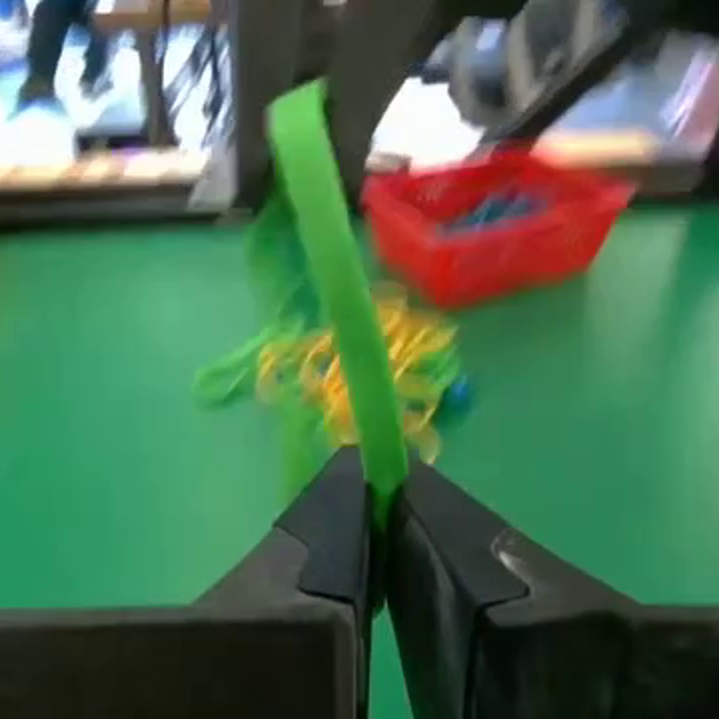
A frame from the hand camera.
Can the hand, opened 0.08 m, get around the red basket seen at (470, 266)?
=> No
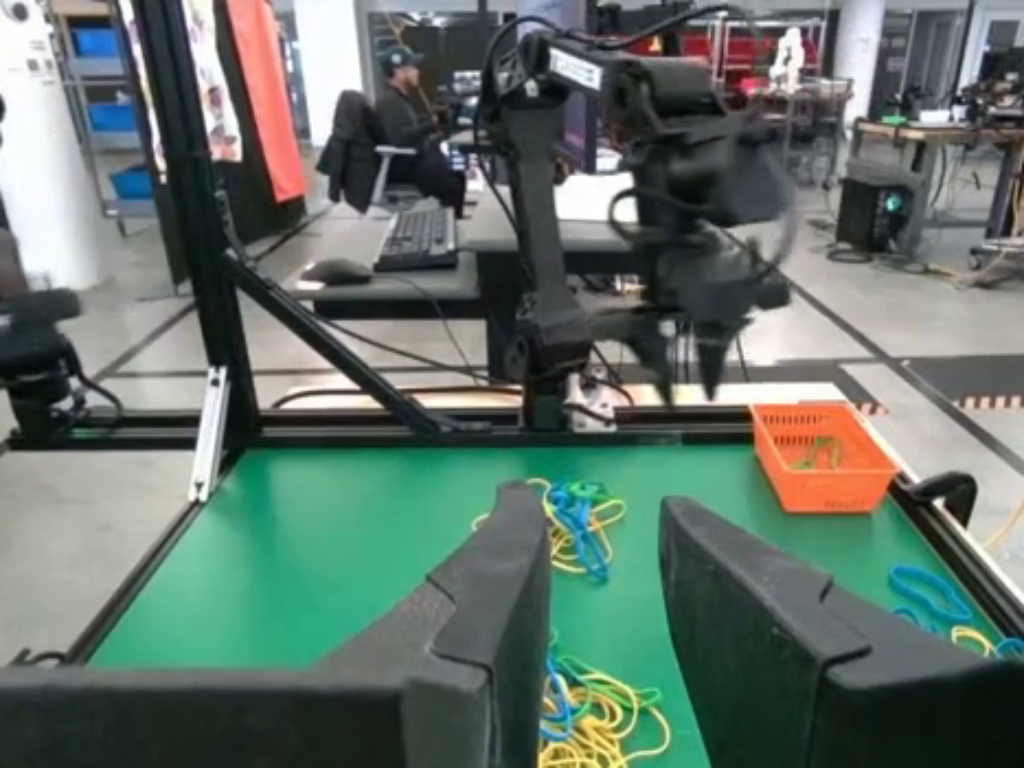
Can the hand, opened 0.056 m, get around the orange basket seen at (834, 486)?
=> No
